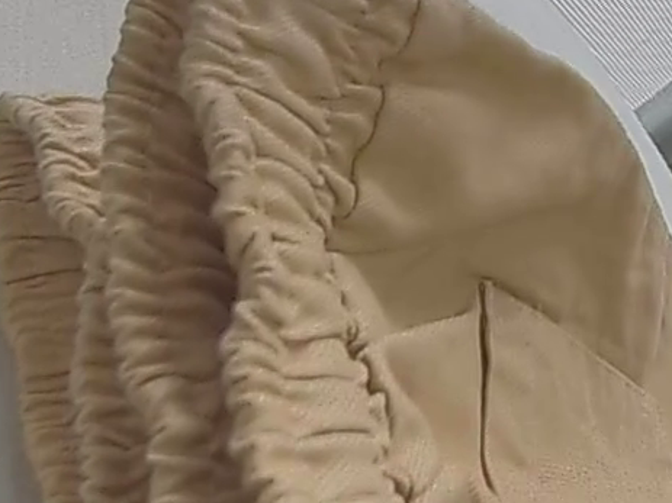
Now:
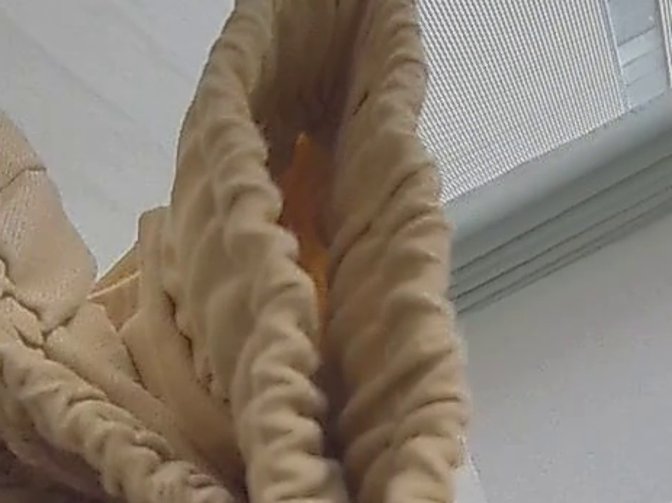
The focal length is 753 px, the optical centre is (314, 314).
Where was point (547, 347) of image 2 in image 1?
out of view
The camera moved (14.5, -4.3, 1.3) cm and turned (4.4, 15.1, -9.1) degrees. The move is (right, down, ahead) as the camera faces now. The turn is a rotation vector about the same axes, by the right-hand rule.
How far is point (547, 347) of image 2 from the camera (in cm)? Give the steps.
In image 1: out of view, so can't triangulate
Estimated depth ≈ 211.7 cm
